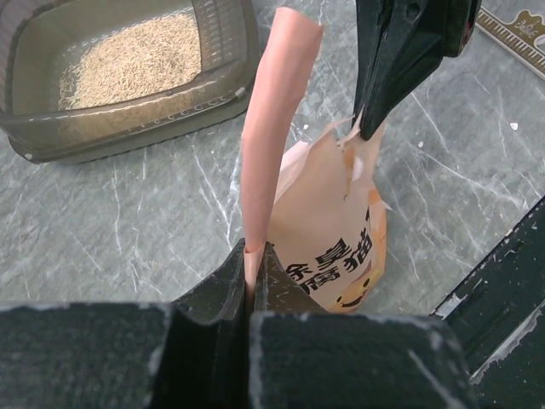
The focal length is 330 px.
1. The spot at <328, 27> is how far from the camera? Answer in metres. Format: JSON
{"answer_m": 0.472}
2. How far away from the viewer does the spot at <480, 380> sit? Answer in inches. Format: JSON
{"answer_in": 12.6}
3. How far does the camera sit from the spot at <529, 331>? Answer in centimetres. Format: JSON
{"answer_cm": 32.2}
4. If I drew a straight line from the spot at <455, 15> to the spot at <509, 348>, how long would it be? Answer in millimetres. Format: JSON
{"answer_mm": 309}
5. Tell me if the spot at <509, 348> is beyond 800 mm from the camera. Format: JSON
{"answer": false}
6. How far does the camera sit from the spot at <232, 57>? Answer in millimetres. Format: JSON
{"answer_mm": 394}
